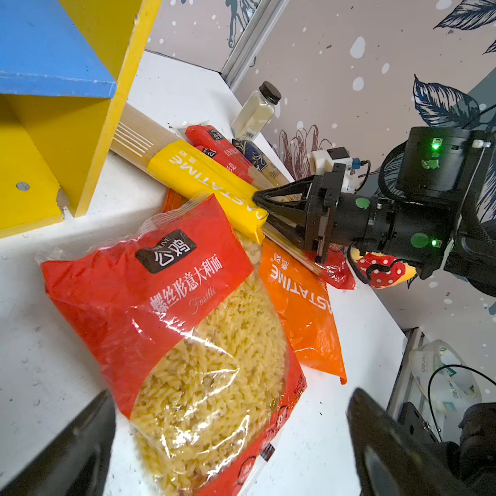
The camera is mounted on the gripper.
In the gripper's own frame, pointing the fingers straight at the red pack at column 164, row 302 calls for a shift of 0.048 m left and 0.039 m down.
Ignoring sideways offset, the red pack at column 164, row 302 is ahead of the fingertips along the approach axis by 0.099 m.
